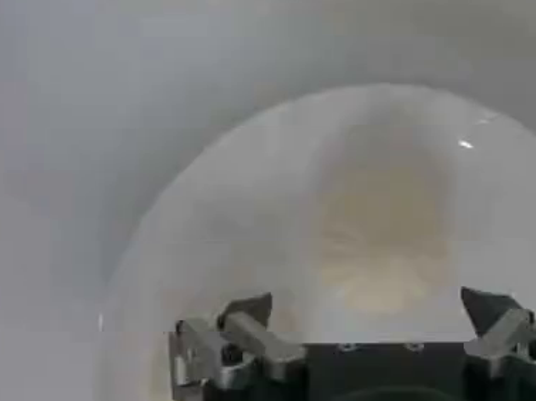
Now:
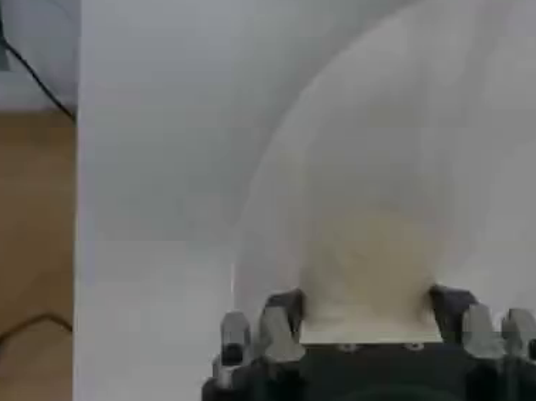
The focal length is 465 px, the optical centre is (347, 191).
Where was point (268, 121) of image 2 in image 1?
[138, 216]
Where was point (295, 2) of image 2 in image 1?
[160, 107]
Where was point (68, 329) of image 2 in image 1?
hidden
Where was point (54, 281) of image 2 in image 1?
hidden
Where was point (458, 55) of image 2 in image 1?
[310, 152]
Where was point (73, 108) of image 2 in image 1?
hidden
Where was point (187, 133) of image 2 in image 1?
[61, 232]
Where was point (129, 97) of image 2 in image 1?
[5, 200]
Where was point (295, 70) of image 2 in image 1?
[162, 169]
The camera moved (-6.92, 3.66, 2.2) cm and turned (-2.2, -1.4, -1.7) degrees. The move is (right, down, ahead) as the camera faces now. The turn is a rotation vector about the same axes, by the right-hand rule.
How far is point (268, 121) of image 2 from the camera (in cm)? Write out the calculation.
Match in image 1: (138, 216)
Lens distortion: small
Corrected for the turn = (138, 216) rotated by (2.2, 1.4, 1.7) degrees = (151, 192)
Disparity in x = 151 - 268 = -117 px
Pixels from centre = 151 - 347 = -196 px
Depth = (focal length × move right - pixels from centre × move ahead) / disparity = (465 × (-6.92) - (-196) × 2.2) / (-117) = (-3217.8 - (-431.2)) / (-117) = -2786.6 / (-117) = 23.8 cm
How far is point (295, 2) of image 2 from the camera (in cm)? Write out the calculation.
Match in image 1: (160, 107)
Lens distortion: small
Corrected for the turn = (160, 107) rotated by (2.2, 1.4, 1.7) degrees = (174, 84)
Disparity in x = 174 - 295 = -121 px
Pixels from centre = 174 - 347 = -173 px
Depth = (focal length × move right - pixels from centre × move ahead) / disparity = (465 × (-6.92) - (-173) × 2.2) / (-121) = (-3217.8 - (-380.6)) / (-121) = -2837.2 / (-121) = 23.4 cm
